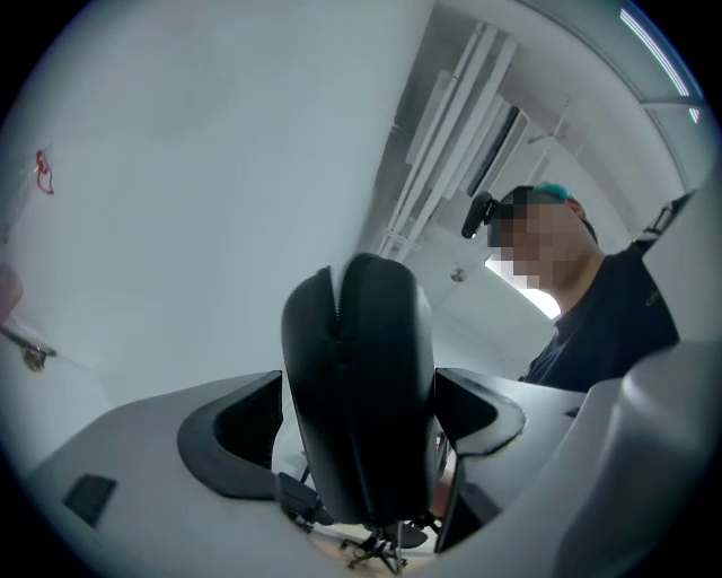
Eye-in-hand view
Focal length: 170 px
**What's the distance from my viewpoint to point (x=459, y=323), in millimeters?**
2867 millimeters

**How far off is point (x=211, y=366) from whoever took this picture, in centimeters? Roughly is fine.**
68 centimeters

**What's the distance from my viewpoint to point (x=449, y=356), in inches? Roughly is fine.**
94 inches

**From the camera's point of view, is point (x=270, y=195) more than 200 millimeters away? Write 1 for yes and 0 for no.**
1

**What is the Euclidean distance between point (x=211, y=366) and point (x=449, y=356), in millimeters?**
2816 millimeters

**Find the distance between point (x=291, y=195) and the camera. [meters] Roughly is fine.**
0.66 meters

